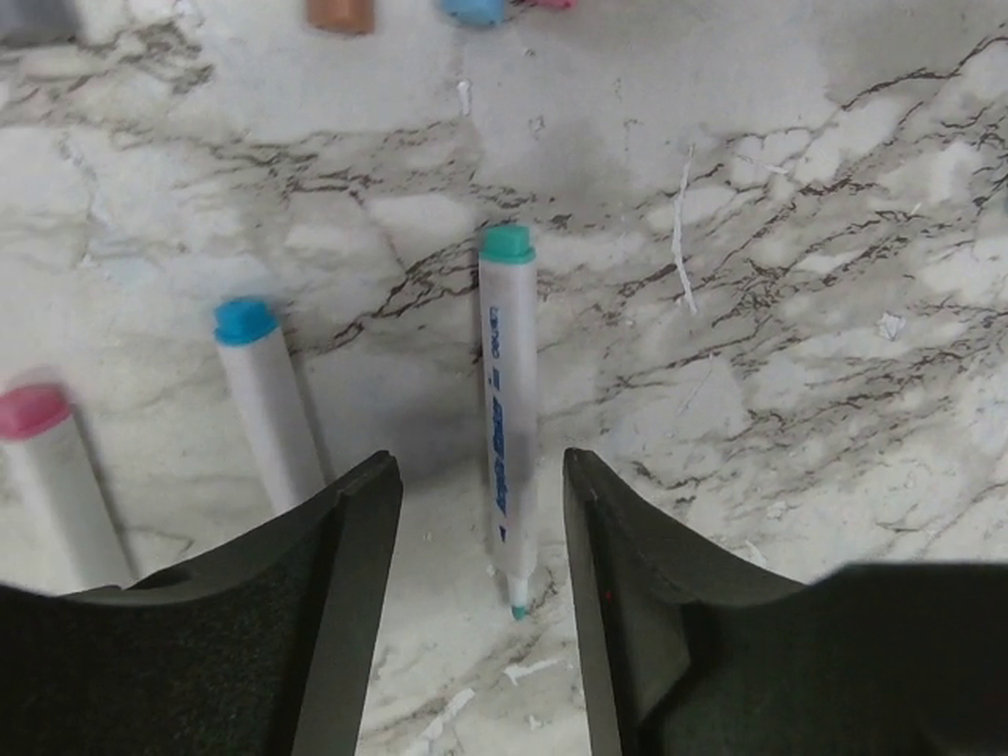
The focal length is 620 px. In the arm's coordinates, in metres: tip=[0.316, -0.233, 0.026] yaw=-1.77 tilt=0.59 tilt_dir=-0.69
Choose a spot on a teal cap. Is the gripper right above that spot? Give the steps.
Teal cap: pixel (506, 243)
Where the gripper would land: (467, 442)
Error right in the image ≈ 0.008 m
Error up in the image ≈ 0.052 m
Image right, in the arm's axes = (cos(yaw), sin(yaw)) = (cos(-1.77), sin(-1.77)) = (-0.198, -0.980)
Image up, in the arm's axes = (-sin(yaw), cos(yaw)) = (0.980, -0.198)
Move = error right × image right + error up × image up = 0.008 × (-0.198, -0.980) + 0.052 × (0.980, -0.198) = (0.049, -0.018) m
New position = tip + move = (0.316, -0.233) + (0.049, -0.018) = (0.365, -0.251) m
Length of the move = √(0.049² + (-0.018)²) = 0.052 m
Lined up (within 0.02 m)? 0.052 ≥ 0.02, so no
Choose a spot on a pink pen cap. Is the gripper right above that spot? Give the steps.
Pink pen cap: pixel (37, 408)
Where the gripper would land: (467, 442)
Error right in the image ≈ -0.088 m
Error up in the image ≈ 0.024 m
Image right, in the arm's axes = (cos(yaw), sin(yaw)) = (cos(-1.77), sin(-1.77)) = (-0.198, -0.980)
Image up, in the arm's axes = (-sin(yaw), cos(yaw)) = (0.980, -0.198)
Move = error right × image right + error up × image up = -0.088 × (-0.198, -0.980) + 0.024 × (0.980, -0.198) = (0.041, 0.081) m
New position = tip + move = (0.316, -0.233) + (0.041, 0.081) = (0.357, -0.152) m
Length of the move = √(0.041² + 0.081²) = 0.091 m
Lined up (within 0.02 m)? 0.091 ≥ 0.02, so no
